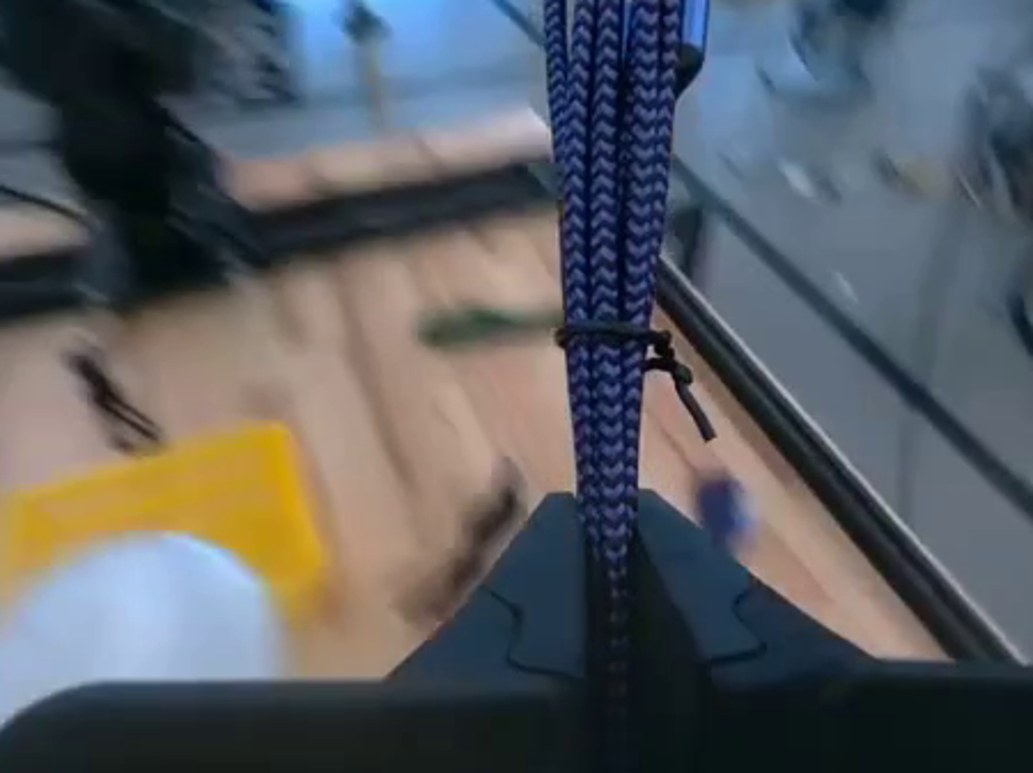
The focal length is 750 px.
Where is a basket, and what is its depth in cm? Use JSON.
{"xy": [214, 492], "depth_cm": 44.3}
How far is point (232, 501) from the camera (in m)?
0.45
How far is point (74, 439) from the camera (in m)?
0.49
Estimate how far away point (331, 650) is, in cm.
40.3
